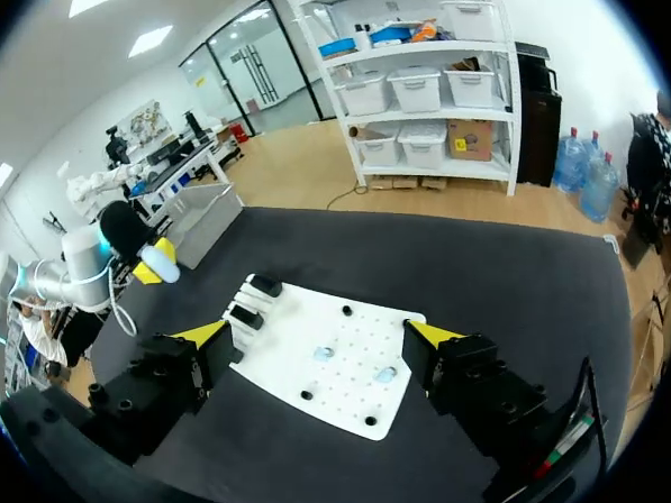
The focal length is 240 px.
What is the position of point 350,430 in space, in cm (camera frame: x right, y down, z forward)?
(1.8, 19.3, 20.2)

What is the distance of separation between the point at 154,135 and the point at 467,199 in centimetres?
457.3

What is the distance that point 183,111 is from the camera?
3.343 meters

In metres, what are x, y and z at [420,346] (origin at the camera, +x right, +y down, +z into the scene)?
(0.035, 0.038, 0.086)

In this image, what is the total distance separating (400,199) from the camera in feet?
5.212

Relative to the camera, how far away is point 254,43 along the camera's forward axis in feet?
8.111

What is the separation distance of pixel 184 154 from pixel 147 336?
1.837 metres

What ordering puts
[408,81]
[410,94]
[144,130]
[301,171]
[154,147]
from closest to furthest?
[408,81] < [410,94] < [301,171] < [144,130] < [154,147]

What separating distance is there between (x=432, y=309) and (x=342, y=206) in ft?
4.968

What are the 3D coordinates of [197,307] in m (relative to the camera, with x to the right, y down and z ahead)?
(-0.269, 0.112, 0.402)

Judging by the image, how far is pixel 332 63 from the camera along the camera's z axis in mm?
1085

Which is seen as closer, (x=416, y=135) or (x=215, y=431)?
(x=215, y=431)

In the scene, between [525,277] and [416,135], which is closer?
[525,277]

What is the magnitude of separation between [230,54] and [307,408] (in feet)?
15.110

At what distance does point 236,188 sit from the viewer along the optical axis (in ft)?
8.556

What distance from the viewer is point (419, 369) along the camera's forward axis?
0.279 feet

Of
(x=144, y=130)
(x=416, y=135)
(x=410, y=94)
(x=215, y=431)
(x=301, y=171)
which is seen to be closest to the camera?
(x=215, y=431)

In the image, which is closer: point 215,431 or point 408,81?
point 215,431

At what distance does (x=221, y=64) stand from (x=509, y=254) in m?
4.749

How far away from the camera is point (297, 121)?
11.627ft

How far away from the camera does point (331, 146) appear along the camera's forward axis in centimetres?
252.4

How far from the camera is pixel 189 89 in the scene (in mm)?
3275

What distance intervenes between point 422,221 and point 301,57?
3.576 m
